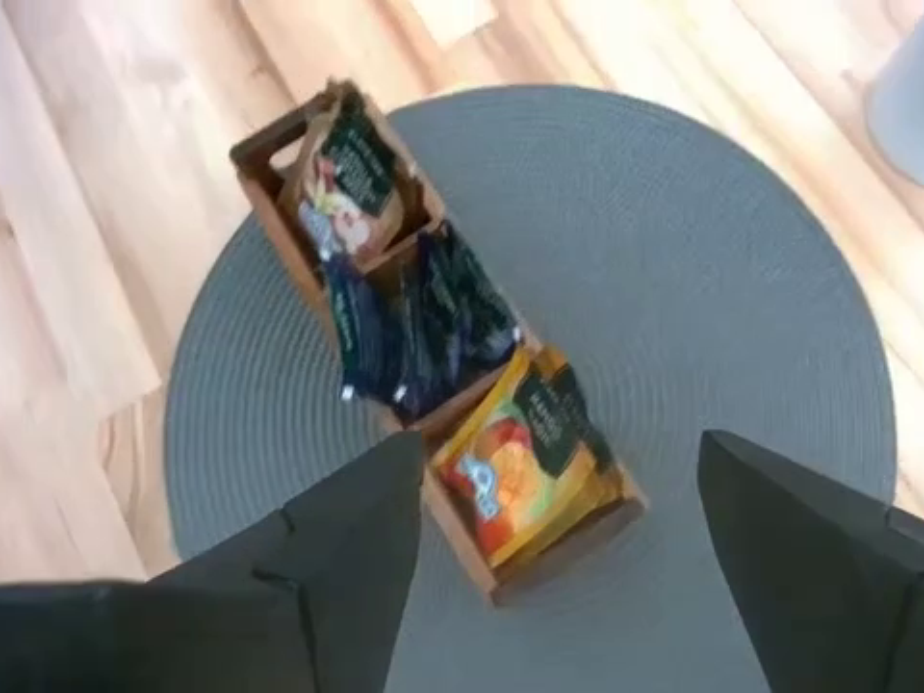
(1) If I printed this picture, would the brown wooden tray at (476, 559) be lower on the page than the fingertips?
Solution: Yes.
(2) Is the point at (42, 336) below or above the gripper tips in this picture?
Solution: Above.
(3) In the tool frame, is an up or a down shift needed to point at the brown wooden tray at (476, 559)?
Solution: Down.
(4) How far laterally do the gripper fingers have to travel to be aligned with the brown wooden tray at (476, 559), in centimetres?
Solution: 2.4 cm to the left.
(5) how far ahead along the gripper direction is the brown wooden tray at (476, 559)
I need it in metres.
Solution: 0.110 m.
